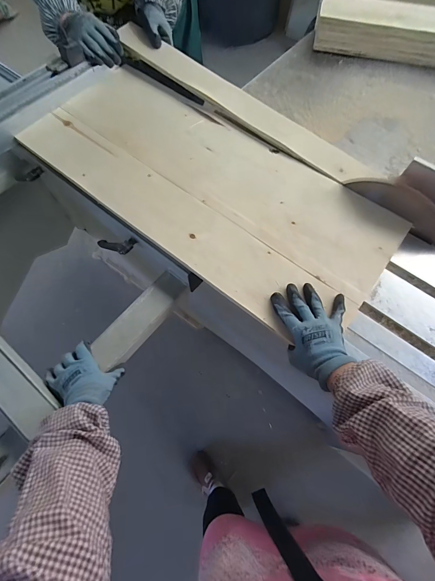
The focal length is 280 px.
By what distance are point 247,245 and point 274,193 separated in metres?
0.14

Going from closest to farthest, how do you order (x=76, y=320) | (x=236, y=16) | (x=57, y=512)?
(x=57, y=512) → (x=76, y=320) → (x=236, y=16)

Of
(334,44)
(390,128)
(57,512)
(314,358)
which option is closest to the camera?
(57,512)

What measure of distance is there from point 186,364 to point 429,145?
1.05m

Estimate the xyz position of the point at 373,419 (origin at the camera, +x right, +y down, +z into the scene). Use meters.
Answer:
(0.176, 0.145, 0.320)

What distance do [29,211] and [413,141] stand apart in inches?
45.74

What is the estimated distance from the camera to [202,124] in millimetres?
663

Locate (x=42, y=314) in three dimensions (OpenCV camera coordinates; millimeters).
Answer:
(-900, 122, 1459)

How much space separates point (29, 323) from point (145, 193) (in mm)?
1213

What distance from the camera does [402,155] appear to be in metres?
0.64

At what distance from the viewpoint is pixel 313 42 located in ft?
2.61

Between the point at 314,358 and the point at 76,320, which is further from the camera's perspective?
the point at 76,320

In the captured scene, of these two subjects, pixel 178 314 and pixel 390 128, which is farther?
pixel 178 314

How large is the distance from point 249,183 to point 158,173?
0.647 ft

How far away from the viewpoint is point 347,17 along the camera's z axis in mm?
696

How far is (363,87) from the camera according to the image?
72.8cm

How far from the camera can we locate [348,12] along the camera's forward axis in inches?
27.76

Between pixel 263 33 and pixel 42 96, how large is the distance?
6.822 feet

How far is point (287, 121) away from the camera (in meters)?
0.62

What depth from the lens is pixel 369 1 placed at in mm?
725

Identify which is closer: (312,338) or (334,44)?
(312,338)

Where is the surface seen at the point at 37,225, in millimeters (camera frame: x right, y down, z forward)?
(-663, -238, 1045)

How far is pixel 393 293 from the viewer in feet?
1.70
